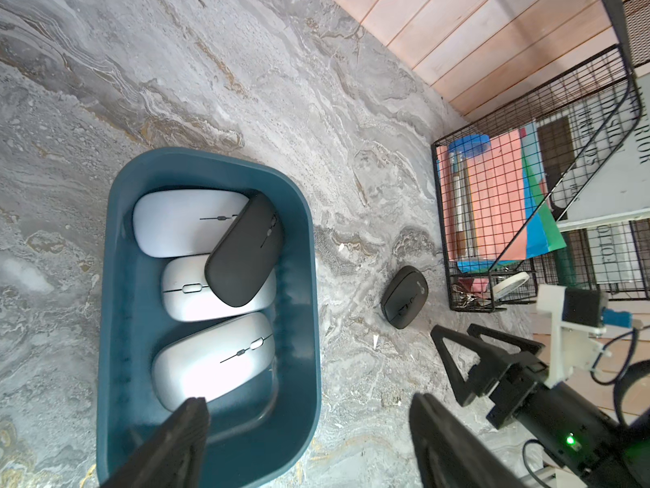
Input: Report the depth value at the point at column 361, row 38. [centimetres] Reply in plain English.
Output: The estimated depth of the point at column 361, row 38 from the camera is 46.8 cm.
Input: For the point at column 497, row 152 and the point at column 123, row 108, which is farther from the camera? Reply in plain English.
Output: From the camera's viewpoint, the farther of the point at column 497, row 152 and the point at column 123, row 108 is the point at column 497, row 152.
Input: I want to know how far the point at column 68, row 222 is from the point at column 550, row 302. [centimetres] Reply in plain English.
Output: The point at column 68, row 222 and the point at column 550, row 302 are 43.7 cm apart.
